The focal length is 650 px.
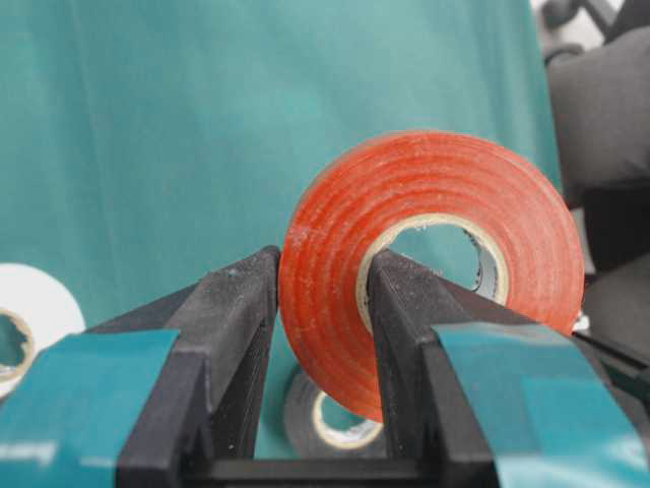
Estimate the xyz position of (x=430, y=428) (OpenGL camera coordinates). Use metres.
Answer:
(0.014, -0.024, -0.080)

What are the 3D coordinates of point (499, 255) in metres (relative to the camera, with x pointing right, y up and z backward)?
(0.040, -0.004, -0.142)

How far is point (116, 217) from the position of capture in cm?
33.6

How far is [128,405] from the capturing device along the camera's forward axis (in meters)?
0.076

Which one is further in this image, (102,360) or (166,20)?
(166,20)

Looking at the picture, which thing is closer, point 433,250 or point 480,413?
point 480,413

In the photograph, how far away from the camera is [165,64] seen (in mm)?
332

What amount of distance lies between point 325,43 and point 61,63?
0.445ft

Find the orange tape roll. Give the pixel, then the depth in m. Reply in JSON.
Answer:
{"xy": [437, 255], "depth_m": 0.352}

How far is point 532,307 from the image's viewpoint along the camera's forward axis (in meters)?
0.143

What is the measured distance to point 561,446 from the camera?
6.8 centimetres

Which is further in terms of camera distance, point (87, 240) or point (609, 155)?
point (609, 155)

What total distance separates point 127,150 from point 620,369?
254 millimetres

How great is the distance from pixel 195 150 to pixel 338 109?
0.078 metres

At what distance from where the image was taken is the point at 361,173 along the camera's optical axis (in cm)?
14.1

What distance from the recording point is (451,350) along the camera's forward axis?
8.5 cm

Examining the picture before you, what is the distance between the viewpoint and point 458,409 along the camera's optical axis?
0.246 ft

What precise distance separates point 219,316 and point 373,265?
45mm
